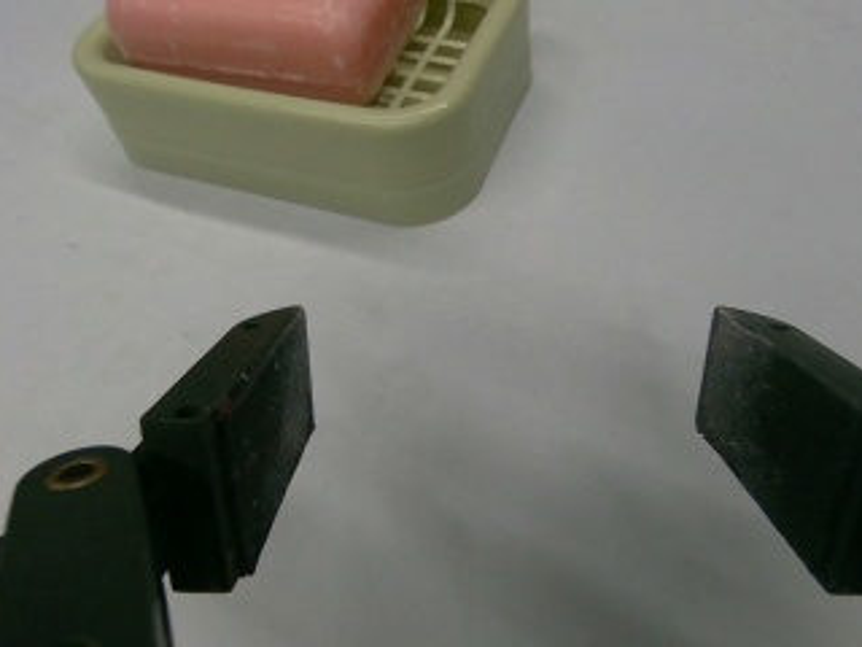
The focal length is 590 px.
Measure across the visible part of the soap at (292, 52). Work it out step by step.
Physical span ≈ 7.9 cm
Edge pixels: (119, 52), (400, 52)
Apparent span = 400 - 119 = 281 px
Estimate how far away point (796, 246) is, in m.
0.15
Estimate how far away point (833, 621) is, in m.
0.11
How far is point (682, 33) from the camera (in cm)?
19.9
